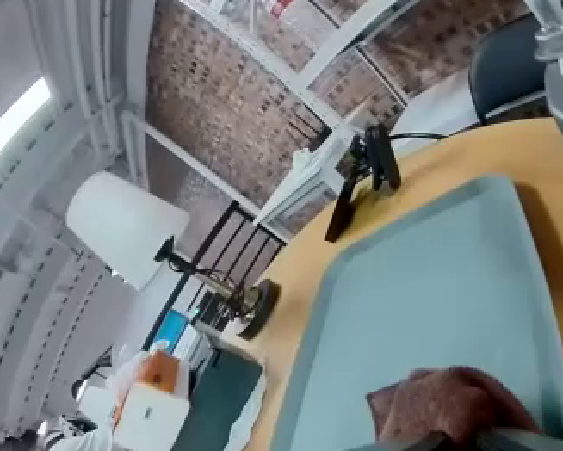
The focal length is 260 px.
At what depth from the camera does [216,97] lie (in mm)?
2243

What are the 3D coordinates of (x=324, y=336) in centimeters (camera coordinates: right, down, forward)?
(4.3, 12.1, 26.7)

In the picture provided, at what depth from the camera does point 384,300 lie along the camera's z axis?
22.2 centimetres

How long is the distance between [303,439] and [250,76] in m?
2.147

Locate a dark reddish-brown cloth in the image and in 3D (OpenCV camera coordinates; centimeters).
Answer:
(446, 395), at (6.6, 6.9, 7.7)

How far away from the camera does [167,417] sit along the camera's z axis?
0.261 meters

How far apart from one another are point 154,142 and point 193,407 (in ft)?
11.635

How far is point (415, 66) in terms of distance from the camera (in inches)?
47.63

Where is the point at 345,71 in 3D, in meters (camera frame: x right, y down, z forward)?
(0.311, -0.909, 1.477)

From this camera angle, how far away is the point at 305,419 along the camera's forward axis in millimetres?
205

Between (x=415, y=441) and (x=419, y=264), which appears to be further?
(x=419, y=264)

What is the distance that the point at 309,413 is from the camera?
0.205 meters

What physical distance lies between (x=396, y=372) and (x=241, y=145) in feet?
8.294

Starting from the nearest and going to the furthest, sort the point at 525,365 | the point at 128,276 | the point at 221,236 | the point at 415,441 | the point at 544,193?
1. the point at 415,441
2. the point at 525,365
3. the point at 544,193
4. the point at 128,276
5. the point at 221,236

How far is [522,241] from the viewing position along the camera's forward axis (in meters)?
0.135

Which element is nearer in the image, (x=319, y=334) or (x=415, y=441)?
(x=415, y=441)

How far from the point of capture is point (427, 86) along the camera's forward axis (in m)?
1.232

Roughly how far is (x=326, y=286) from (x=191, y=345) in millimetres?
1021
